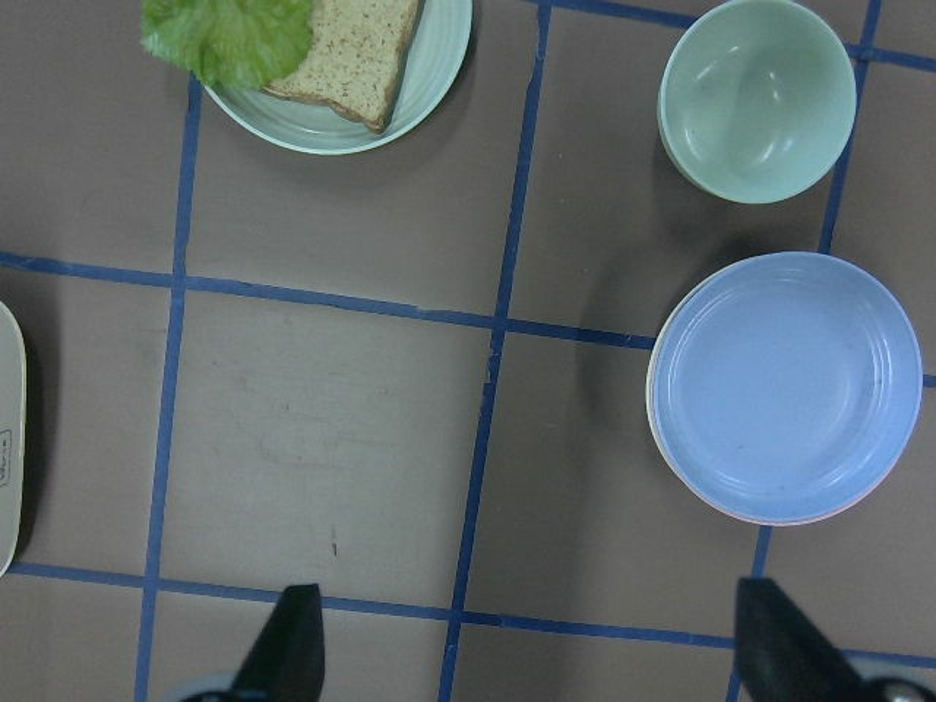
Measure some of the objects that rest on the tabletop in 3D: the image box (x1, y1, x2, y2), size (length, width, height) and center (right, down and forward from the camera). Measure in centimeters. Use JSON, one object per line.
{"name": "light blue plate", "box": [646, 252, 923, 525], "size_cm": [20.1, 19.9, 3.3], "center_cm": [23.8, 2.9, 52.3]}

